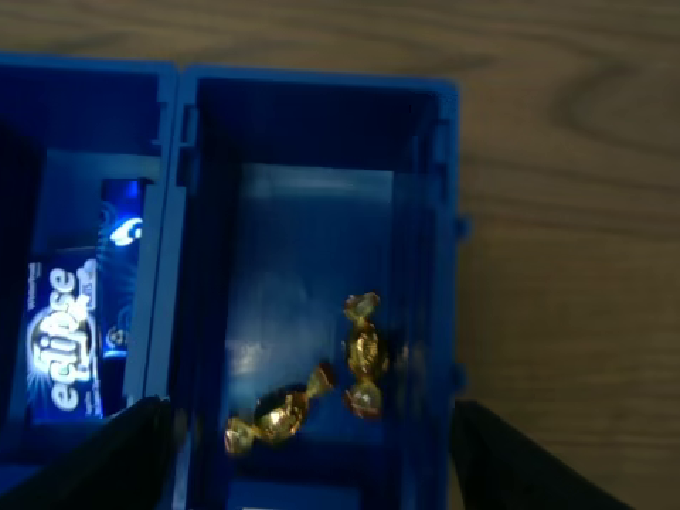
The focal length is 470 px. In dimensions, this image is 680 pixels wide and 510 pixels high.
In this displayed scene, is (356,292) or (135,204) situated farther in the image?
(356,292)

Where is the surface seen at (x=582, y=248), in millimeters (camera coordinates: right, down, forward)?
(127, -3, 249)

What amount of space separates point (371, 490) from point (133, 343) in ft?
0.404

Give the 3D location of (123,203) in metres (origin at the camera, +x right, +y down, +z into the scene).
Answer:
(-0.093, -0.022, 0.195)

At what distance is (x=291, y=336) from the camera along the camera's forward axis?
226 millimetres

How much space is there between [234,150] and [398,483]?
0.162m

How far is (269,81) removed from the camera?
165 mm

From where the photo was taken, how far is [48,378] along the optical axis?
0.631 feet

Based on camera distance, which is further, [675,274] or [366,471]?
[675,274]

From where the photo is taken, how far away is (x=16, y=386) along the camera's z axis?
0.208 metres

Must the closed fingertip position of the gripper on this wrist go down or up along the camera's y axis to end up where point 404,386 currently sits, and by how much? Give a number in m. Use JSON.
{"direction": "down", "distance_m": 0.020}

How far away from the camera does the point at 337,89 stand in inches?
6.67

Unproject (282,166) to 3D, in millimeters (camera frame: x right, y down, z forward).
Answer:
(-30, -45, 237)

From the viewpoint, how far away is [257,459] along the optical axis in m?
0.212

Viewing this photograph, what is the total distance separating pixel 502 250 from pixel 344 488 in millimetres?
140

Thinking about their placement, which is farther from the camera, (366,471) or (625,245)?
(625,245)

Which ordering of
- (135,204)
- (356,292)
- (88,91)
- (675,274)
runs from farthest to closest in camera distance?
1. (675,274)
2. (356,292)
3. (135,204)
4. (88,91)

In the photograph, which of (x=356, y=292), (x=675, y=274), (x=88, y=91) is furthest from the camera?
(x=675, y=274)

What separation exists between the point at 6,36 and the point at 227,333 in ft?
0.663

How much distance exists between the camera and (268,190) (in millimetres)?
235

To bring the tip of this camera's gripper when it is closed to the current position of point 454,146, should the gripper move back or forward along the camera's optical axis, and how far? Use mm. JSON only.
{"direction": "forward", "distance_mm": 62}

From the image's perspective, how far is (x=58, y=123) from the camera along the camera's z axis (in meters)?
0.202

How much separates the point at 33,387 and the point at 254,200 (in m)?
0.130

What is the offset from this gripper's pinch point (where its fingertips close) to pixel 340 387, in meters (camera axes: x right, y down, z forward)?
(0.005, 0.032, 0.124)

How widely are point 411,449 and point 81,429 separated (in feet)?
0.478

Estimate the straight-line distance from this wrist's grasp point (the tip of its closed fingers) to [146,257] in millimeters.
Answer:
84

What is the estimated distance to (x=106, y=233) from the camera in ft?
0.635
